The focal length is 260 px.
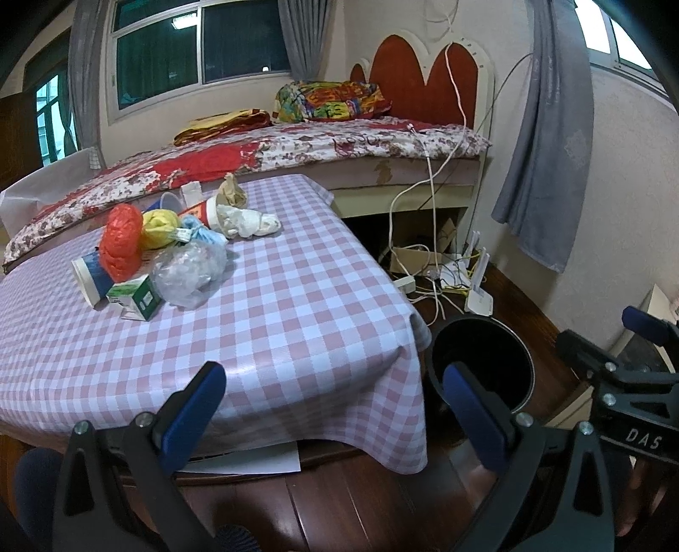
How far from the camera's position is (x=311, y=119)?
4.025ft

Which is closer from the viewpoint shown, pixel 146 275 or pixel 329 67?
pixel 146 275

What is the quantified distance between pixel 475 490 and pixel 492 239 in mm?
905

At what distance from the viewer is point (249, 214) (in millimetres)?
336

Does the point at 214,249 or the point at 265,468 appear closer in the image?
the point at 214,249

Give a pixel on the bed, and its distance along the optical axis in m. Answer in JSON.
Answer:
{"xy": [339, 144], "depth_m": 0.629}

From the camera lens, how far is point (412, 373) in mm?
224

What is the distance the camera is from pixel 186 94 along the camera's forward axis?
1.43 metres

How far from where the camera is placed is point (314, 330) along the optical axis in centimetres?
21.8

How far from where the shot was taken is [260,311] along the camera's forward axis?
0.24 meters

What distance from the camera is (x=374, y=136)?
65.9cm

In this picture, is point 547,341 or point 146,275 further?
point 547,341

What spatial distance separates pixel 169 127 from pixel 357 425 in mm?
2396

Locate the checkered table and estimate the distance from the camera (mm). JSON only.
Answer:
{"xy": [263, 322], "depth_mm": 229}

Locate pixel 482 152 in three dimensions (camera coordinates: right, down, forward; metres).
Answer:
(0.570, -0.517, 0.758)

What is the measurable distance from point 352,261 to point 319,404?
0.525 ft

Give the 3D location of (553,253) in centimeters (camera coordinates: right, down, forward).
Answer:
(57.7, -9.3, 48.6)

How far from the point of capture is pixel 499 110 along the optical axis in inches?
24.96

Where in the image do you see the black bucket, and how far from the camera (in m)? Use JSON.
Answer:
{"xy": [480, 360], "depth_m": 0.534}

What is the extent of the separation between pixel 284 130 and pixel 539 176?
857mm
